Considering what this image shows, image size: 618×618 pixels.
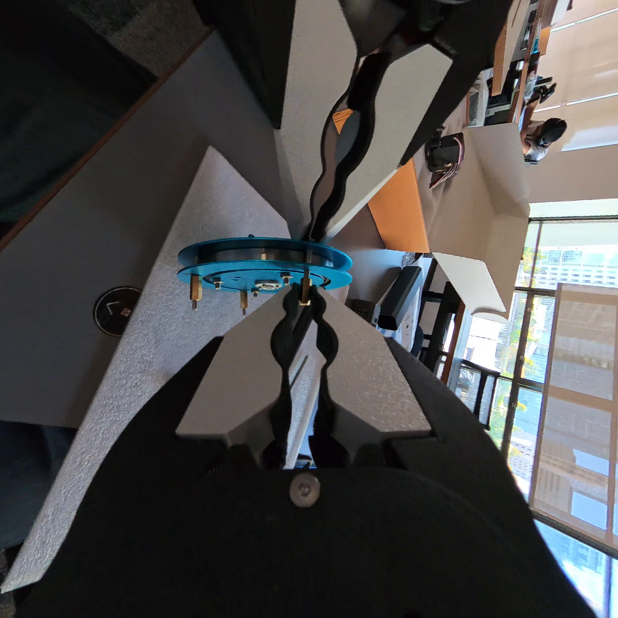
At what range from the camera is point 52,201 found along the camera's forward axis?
13.9 centimetres

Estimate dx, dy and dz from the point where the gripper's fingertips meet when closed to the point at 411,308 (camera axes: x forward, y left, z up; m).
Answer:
(0.572, -0.288, -0.012)

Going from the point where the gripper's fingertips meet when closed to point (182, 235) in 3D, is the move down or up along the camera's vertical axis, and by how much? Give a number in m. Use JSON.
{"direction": "up", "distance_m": 0.042}

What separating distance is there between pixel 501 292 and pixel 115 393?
784mm

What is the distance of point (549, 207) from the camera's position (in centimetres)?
352.5

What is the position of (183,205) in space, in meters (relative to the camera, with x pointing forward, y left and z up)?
(0.192, 0.093, 0.077)

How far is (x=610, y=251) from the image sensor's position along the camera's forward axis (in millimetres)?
3155

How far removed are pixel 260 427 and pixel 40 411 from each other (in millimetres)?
165

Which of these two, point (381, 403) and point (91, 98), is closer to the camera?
point (381, 403)

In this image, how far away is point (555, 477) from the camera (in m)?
2.464

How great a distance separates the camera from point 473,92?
2.583ft

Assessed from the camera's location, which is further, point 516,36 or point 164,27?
point 516,36

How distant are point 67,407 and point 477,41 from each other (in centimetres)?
27.3

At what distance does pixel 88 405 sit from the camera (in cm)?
16.7

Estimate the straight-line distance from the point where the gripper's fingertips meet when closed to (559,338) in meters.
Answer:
3.993

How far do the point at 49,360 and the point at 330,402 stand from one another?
0.172 meters

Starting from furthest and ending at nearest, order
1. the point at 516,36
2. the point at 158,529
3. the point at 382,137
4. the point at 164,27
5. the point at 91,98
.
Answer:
1. the point at 516,36
2. the point at 164,27
3. the point at 91,98
4. the point at 382,137
5. the point at 158,529

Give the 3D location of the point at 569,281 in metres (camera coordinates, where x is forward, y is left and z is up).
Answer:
(3.211, -3.223, 0.337)

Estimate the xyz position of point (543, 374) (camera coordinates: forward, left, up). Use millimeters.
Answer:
(2886, -2614, -726)

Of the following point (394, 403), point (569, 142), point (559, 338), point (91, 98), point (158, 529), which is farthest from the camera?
point (569, 142)

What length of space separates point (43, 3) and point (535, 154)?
436.0 cm

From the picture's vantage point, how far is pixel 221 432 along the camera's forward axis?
64 millimetres

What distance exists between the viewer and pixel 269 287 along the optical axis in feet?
0.605

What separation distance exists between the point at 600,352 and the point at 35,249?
13.565 feet

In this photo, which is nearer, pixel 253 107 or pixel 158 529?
pixel 158 529

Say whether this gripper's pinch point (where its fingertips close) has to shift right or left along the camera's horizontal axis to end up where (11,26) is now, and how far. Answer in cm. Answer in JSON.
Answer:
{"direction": "left", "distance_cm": 22.4}

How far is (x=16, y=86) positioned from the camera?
204 mm
